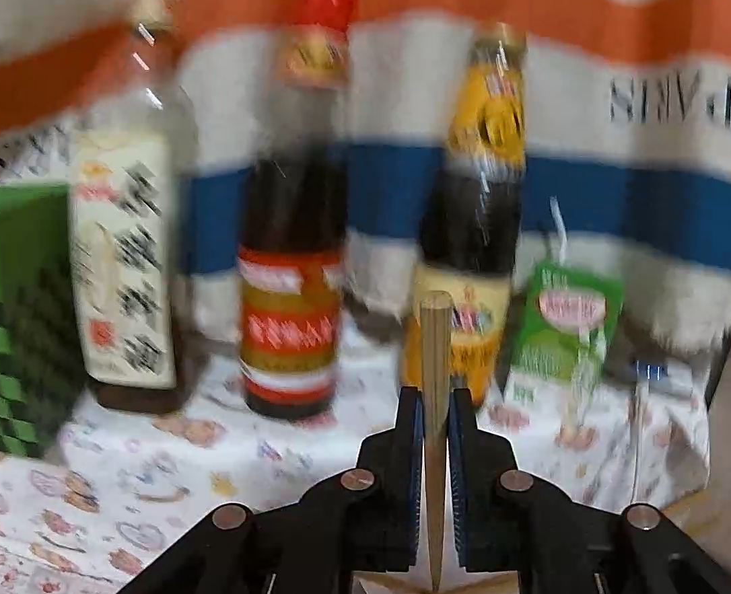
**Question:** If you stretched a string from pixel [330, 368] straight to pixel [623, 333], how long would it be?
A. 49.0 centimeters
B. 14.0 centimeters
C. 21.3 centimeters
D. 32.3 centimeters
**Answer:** D

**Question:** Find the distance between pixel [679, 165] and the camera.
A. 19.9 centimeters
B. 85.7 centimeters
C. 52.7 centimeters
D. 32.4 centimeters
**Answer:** A

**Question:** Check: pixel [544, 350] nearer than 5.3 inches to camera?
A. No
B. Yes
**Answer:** A

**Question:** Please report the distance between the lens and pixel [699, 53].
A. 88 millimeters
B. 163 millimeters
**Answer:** B

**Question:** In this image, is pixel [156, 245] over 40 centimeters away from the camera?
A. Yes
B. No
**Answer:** B

